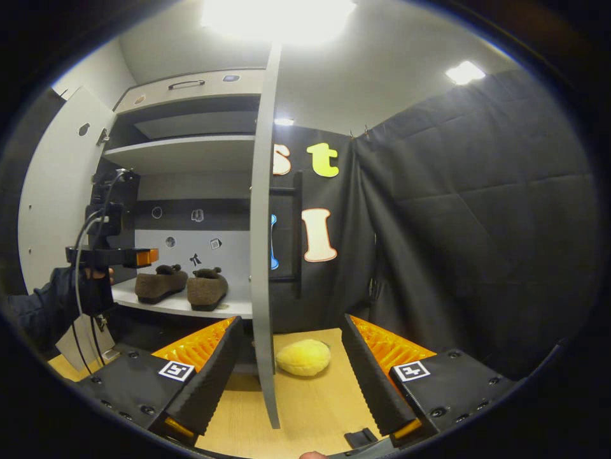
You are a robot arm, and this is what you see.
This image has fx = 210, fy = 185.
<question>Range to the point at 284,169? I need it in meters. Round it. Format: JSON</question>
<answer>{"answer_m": 1.15}</answer>
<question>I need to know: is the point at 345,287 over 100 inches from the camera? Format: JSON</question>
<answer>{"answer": false}</answer>
